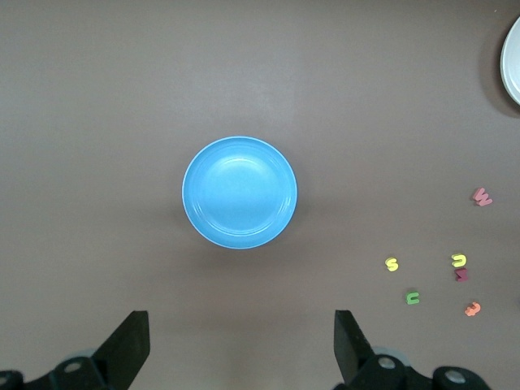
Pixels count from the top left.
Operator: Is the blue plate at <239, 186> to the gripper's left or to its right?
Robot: left
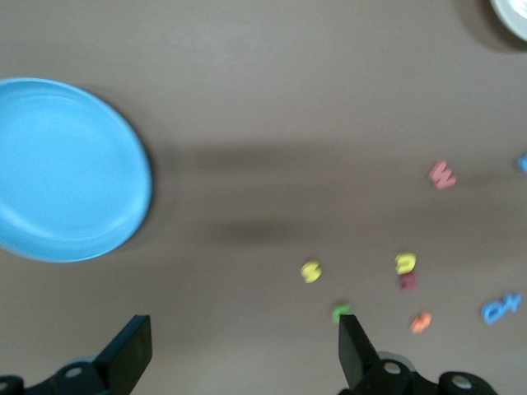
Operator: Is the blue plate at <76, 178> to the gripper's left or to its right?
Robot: left
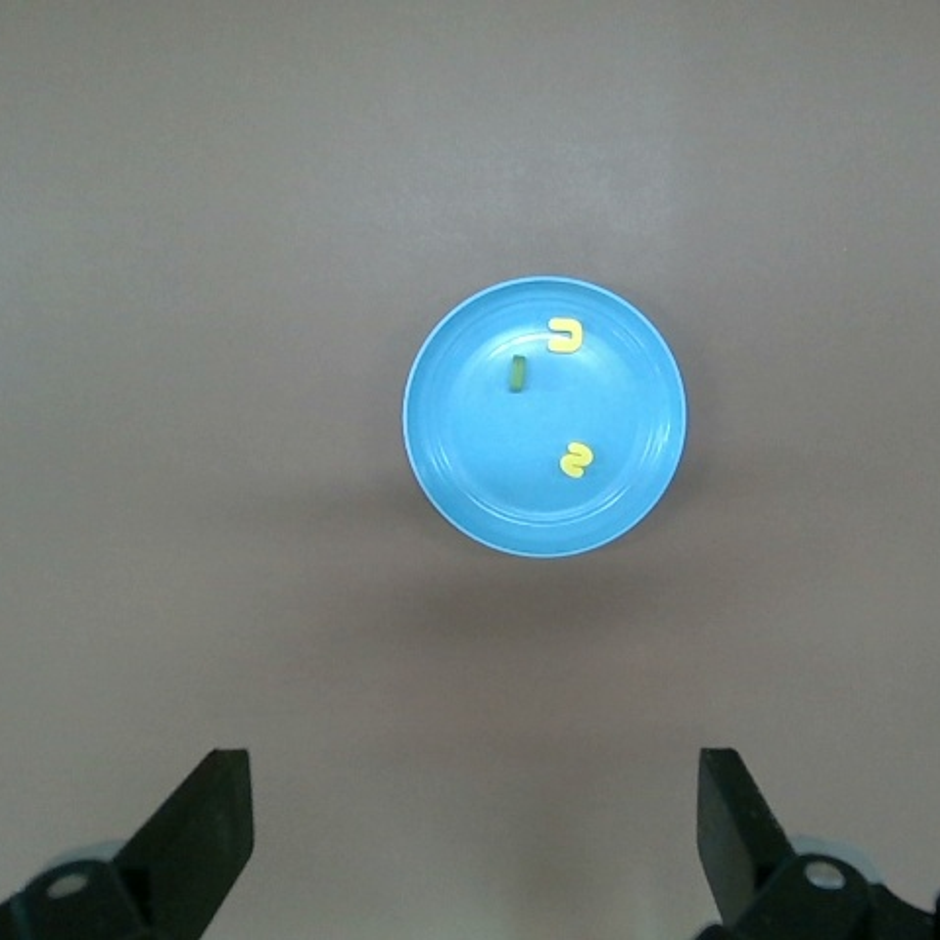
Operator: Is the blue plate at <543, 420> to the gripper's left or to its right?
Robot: right
